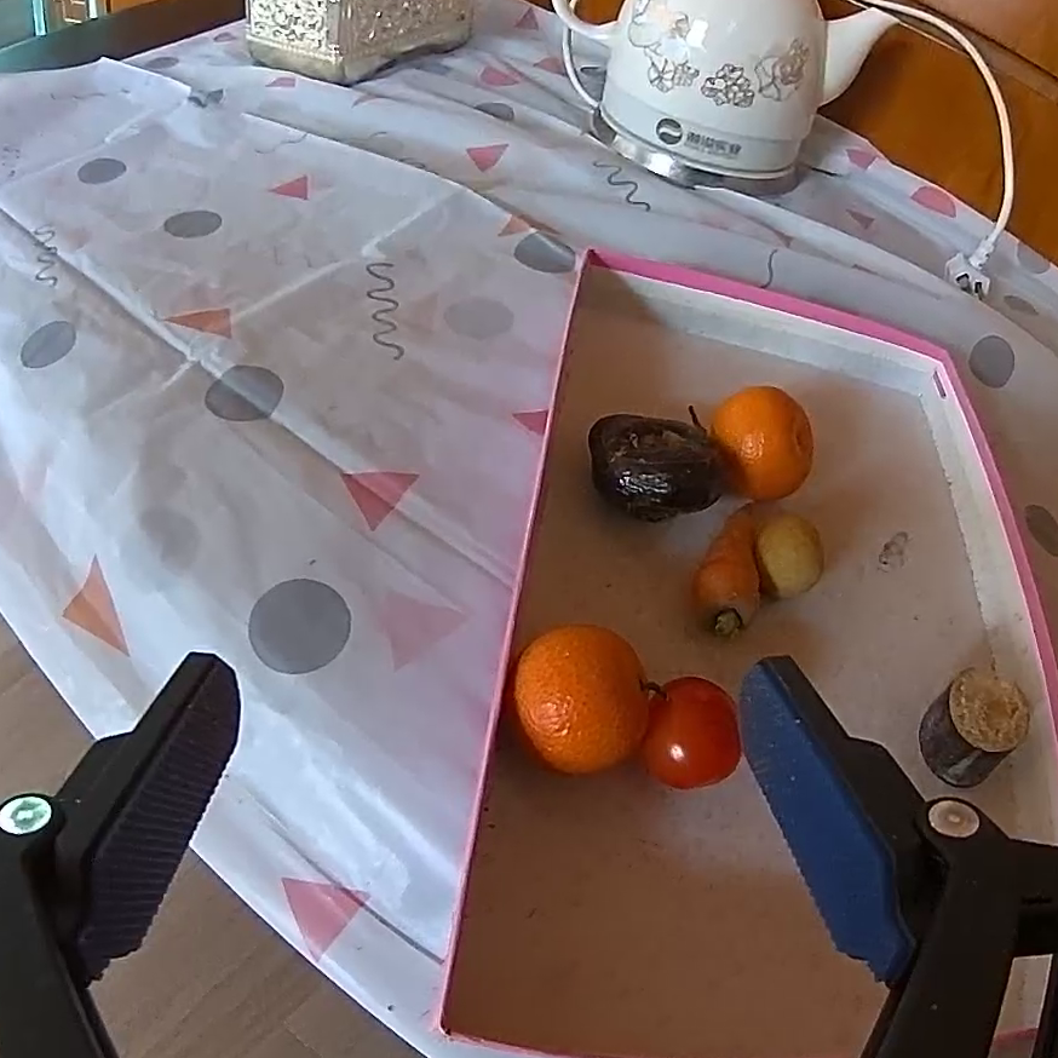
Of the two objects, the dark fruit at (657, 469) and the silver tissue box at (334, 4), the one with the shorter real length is the dark fruit.
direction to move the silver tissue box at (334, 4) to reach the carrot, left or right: right
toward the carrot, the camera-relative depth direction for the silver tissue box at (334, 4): closer
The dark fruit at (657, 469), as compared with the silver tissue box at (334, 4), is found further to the right in the image.
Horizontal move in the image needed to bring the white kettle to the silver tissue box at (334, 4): left.
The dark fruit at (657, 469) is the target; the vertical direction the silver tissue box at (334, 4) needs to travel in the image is down.
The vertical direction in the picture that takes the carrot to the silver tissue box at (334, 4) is up.
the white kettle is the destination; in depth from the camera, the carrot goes farther
